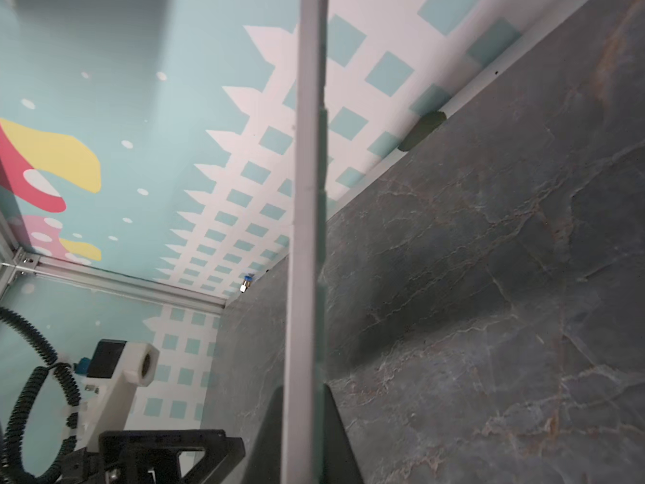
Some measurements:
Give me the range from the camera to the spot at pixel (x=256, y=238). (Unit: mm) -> 524 mm.
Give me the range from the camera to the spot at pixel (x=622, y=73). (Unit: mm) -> 159 mm.
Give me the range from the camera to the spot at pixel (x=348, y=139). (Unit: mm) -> 343 mm.
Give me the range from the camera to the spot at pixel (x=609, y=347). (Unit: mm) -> 139 mm.
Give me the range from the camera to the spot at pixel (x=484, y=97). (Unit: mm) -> 228 mm.
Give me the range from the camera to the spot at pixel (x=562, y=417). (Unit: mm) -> 146 mm.
